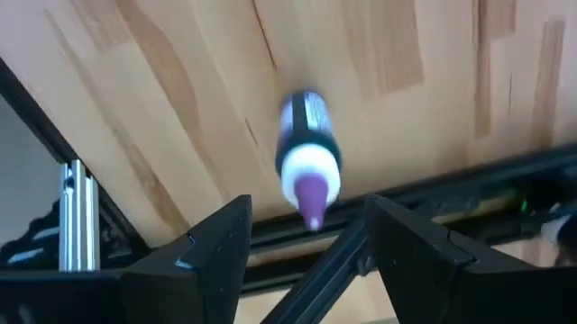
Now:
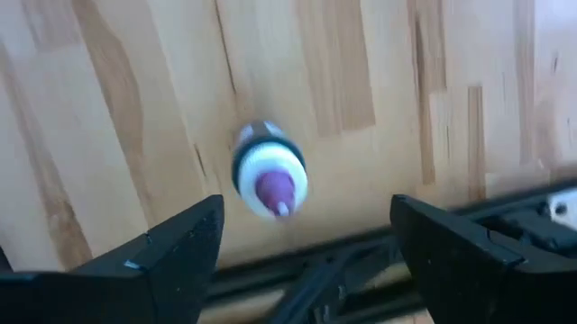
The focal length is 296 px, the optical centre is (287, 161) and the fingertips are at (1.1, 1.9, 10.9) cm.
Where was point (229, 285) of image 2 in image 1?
[282, 233]
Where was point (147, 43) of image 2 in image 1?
[187, 31]
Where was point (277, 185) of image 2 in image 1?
[310, 198]
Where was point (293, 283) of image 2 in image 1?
[345, 230]
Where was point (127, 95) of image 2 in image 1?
[178, 80]
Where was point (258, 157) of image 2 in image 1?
[296, 162]
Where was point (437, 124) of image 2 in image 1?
[498, 72]
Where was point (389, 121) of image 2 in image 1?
[440, 76]
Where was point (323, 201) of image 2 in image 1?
[371, 155]
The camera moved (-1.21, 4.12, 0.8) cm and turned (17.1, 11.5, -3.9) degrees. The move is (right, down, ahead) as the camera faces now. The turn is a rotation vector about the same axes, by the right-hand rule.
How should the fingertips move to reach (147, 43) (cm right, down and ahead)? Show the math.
In image 1: (187, 31)
Lens distortion: small
With the camera's turn undone = (187, 31) rotated by (-17.1, -11.5, 3.9) degrees = (134, 112)
Shift in y = 112 - 43 = 69 px
Pixels from centre = 112 - 161 = -49 px
Depth = (focal length × move down - pixels from centre × move ahead) / shift = (296 × 4.12 - (-49) × 0.8) / 69 = (1219.52 - (-39.2)) / 69 = 1258.72 / 69 = 18.2 cm
Right of the camera ≈ -8.8 cm
Down from the camera ≈ -7.4 cm
Offset = (right, down, depth) - fingertips = (-8.8, -7.4, 18.2) - (1.1, 1.9, 10.9) = (-9.9, -9.3, 7.3) cm
Between the fingers? no
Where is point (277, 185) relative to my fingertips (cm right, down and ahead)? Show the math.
In image 1: (310, 198)
Lens distortion: small
With the camera's turn undone = (310, 198) rotated by (-17.1, -11.5, 3.9) degrees = (243, 294)
Shift in y = 294 - 185 = 109 px
Pixels from centre = 294 - 161 = 133 px
Depth = (focal length × move down - pixels from centre × move ahead) / shift = (296 × 4.12 - 133 × 0.8) / 109 = (1219.52 - 106.4) / 109 = 1113.12 / 109 = 10.2 cm
Right of the camera = (x - centre x) × depth / focal length = (277 - 287) × 10.2 / 296 = -0.3 cm
Down from the camera = (y - centre y) × depth / focal length = (185 - 161) × 10.2 / 296 = 0.8 cm
Offset = (right, down, depth) - fingertips = (-0.3, 0.8, 10.2) - (1.1, 1.9, 10.9) = (-1.4, -1.1, -0.7) cm
Between the fingers? maybe
